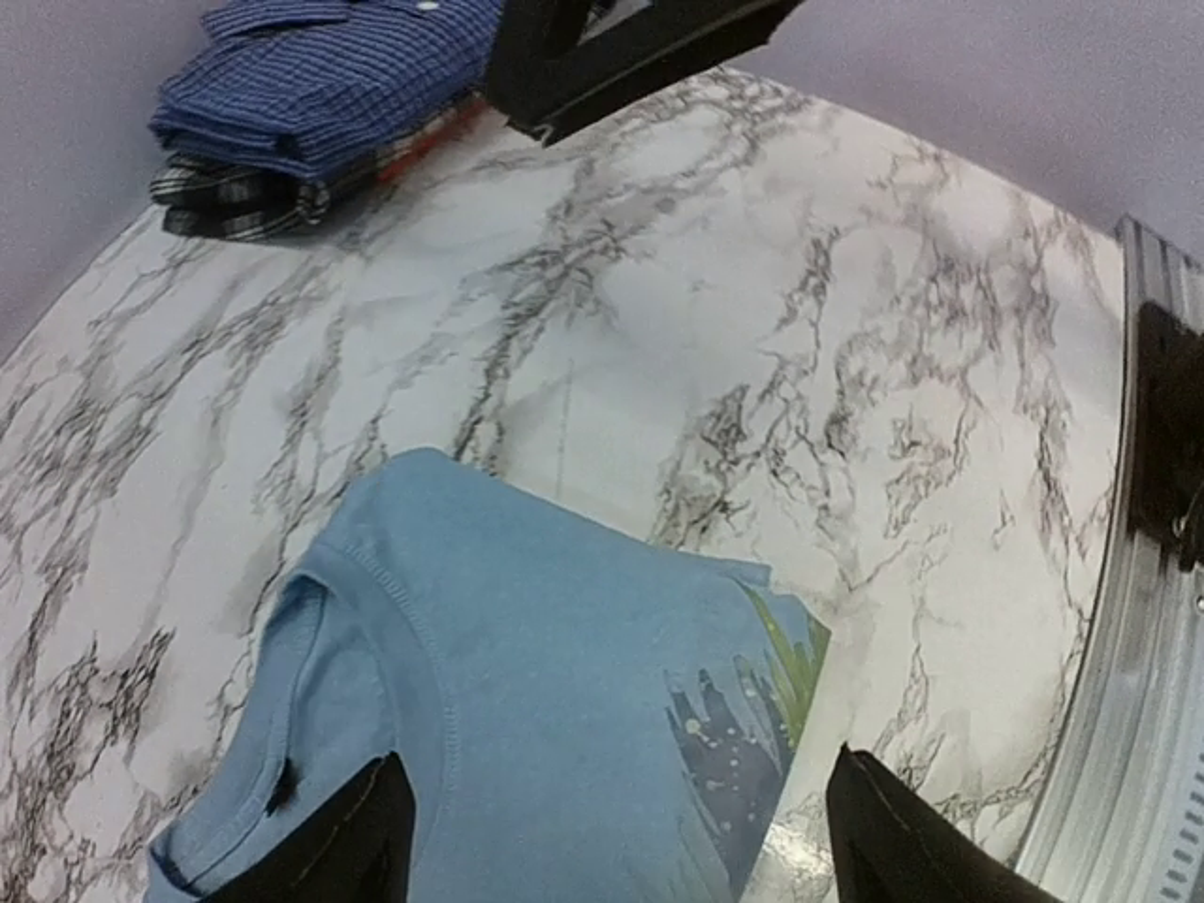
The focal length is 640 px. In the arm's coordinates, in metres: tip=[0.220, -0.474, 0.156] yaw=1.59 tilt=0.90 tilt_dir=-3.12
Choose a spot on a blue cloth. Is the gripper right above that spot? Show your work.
Blue cloth: pixel (587, 695)
Where the gripper would land: (625, 779)
Offset right in the picture ≈ -0.013 m
Offset up in the picture ≈ 0.030 m
Picture right, in the arm's axes = (cos(yaw), sin(yaw)) = (cos(1.59), sin(1.59)) = (-0.019, 1.000)
Picture up, in the arm's axes = (-sin(yaw), cos(yaw)) = (-1.000, -0.019)
Move = offset right × picture right + offset up × picture up = -0.013 × (-0.019, 1.000) + 0.030 × (-1.000, -0.019) = (-0.030, -0.014) m
New position = tip + move = (0.220, -0.474) + (-0.030, -0.014) = (0.190, -0.488) m
Length of the move = √((-0.030)² + (-0.014)²) = 0.033 m
Lined up (within 0.02 m)? 0.033 ≥ 0.02, so no
